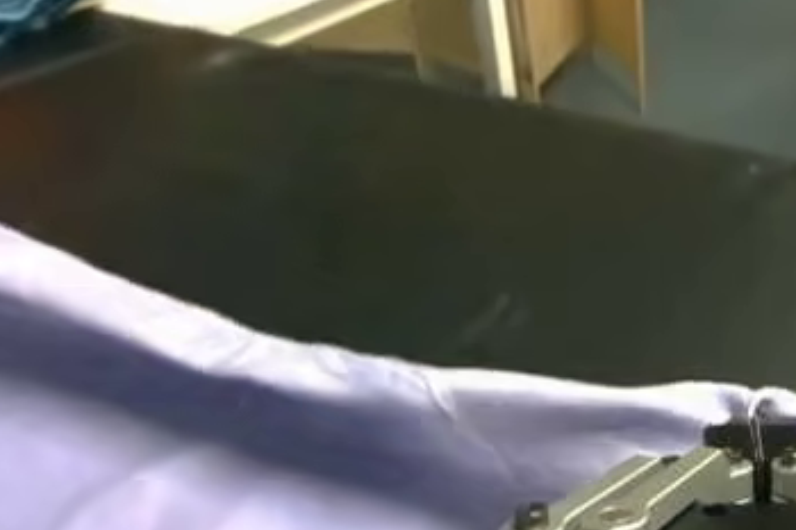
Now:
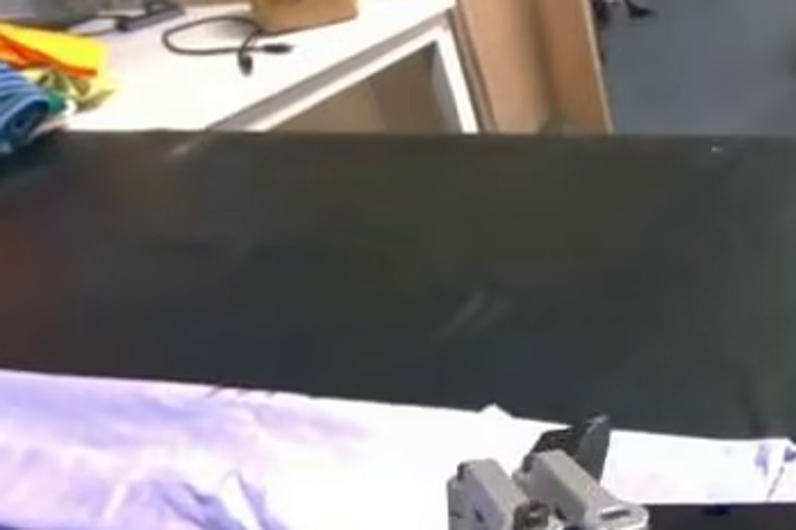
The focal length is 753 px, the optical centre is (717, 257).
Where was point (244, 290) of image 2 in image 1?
[271, 241]
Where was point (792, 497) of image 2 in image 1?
out of view
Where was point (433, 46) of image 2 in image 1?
out of view
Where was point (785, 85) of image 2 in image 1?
out of view
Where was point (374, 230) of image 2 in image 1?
[404, 197]
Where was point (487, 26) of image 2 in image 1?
out of view
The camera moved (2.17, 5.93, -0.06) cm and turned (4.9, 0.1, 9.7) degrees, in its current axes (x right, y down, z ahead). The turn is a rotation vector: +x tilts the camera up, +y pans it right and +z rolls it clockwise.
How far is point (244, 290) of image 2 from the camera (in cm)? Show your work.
In image 1: (271, 241)
Lens distortion: small
Without the rotation = (271, 241) rotated by (-4.9, -0.1, -9.7) degrees = (276, 381)
Parallax in y = 381 − 290 = 91 px
Pixels from centre = 381 − 257 = 124 px
Depth = (focal length × move down − pixels from centre × move ahead) / parallax = (753 × 5.93 − 124 × (-0.06)) / 91 = (4465.29 − (-7.44)) / 91 = 4472.73 / 91 = 49.2 cm
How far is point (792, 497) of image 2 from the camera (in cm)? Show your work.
In image 1: out of view, so can't triangulate
Depth by eye ≈ 30.0 cm
